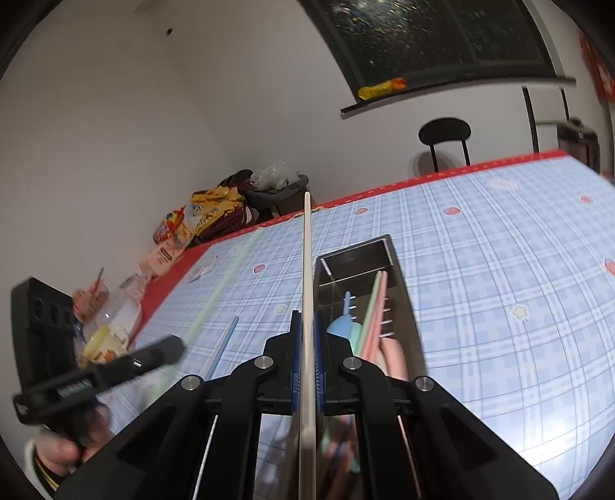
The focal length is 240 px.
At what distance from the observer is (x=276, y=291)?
13.98 inches

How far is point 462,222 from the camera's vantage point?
0.280 metres

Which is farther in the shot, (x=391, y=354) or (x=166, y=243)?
(x=166, y=243)

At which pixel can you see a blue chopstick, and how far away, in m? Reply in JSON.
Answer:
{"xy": [223, 346], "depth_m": 0.299}

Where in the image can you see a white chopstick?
(307, 269)

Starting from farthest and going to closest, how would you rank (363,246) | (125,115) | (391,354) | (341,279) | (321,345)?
(125,115) > (341,279) > (363,246) > (391,354) > (321,345)

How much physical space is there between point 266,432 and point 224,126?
1.467m

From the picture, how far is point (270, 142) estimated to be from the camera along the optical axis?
121.1cm

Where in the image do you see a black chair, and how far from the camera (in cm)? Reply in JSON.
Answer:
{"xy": [443, 135], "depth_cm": 78.1}

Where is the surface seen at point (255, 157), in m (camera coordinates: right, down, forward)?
(-0.295, -0.579, 1.285)

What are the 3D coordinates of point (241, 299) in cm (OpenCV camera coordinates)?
(-10.6, 7.3, 37.7)

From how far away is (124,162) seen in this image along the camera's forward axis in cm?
74.3

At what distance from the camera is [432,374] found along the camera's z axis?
154 millimetres

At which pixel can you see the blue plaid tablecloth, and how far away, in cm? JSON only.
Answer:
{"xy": [499, 308], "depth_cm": 16.1}

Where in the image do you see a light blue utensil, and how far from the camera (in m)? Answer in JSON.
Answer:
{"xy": [343, 323], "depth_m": 0.209}

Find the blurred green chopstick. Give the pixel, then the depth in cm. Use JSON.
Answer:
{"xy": [213, 300], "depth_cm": 42.1}

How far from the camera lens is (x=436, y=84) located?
2.537ft

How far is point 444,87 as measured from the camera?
0.769 m

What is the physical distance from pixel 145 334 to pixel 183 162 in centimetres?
93.6

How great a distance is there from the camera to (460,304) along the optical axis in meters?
0.190

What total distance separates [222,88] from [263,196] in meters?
0.758

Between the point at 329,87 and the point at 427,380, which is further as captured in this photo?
the point at 329,87

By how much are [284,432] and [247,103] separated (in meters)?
1.405
